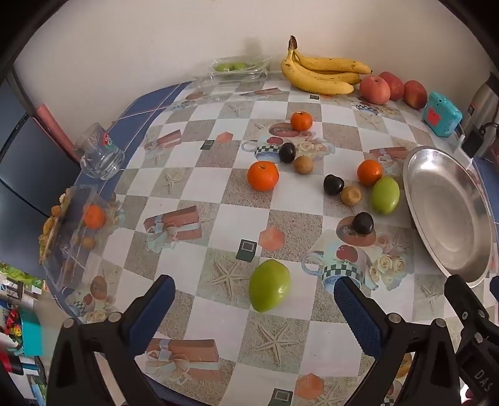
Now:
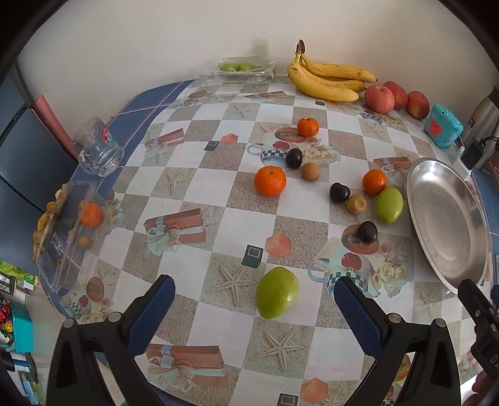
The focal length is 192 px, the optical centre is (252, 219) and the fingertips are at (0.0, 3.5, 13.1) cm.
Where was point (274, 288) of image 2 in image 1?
[266, 281]
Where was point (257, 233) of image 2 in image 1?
[250, 228]
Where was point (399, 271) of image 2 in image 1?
[398, 263]
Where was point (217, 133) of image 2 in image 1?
[213, 132]
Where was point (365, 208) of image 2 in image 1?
[360, 199]
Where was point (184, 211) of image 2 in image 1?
[181, 209]
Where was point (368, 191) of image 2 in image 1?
[364, 182]
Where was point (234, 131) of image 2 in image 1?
[229, 129]
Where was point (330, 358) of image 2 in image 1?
[326, 353]
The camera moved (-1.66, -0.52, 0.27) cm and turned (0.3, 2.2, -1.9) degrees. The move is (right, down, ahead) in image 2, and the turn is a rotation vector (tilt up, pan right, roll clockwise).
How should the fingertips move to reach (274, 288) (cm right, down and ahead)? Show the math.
Match in image 1: (266, 281)
Lens distortion: too large to triangulate
Estimated depth ~ 16.5 cm
Right of the camera ~ 1.9 cm
Down from the camera ~ 6.2 cm
From the fingertips = (right, down, depth) - fingertips = (1.9, 6.2, 16.5) - (0.0, 3.5, 13.1) = (1.9, 2.7, 3.4) cm
Would closing now pinch that exact spot? no
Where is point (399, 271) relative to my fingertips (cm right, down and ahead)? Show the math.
Match in image 1: (398, 263)
Lens distortion: too large to triangulate
Estimated depth ~ 18.0 cm
Right of the camera ~ 18.2 cm
Down from the camera ~ 6.4 cm
From the fingertips = (right, down, depth) - fingertips = (18.2, 6.4, 18.0) - (0.0, 3.5, 13.1) = (18.2, 2.9, 4.9) cm
Would closing now pinch that exact spot? no
